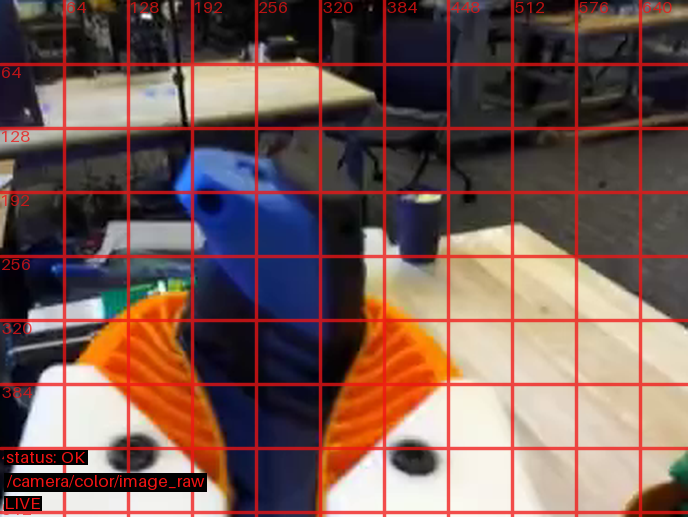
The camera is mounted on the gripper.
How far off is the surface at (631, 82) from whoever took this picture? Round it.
Relative to the camera, the surface at (631, 82) sits at a depth of 5.1 meters.
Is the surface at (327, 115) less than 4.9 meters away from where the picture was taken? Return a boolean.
true
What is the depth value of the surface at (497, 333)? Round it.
In camera coordinates, the surface at (497, 333) has a depth of 0.8 meters.
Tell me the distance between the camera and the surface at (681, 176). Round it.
In this image, the depth of the surface at (681, 176) is roughly 4.1 meters.
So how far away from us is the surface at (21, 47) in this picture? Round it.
The photo places the surface at (21, 47) at a depth of 1.4 meters.
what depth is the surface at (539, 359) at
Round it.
In this image, the depth of the surface at (539, 359) is roughly 0.8 meters.
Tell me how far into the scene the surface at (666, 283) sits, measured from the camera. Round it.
The distance from the camera to the surface at (666, 283) is 2.9 meters.
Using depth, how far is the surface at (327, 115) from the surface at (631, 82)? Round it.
As the crow flies, the surface at (327, 115) to the surface at (631, 82) is 3.4 meters.
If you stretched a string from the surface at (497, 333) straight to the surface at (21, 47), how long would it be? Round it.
From the surface at (497, 333) to the surface at (21, 47) it is 1.2 meters.
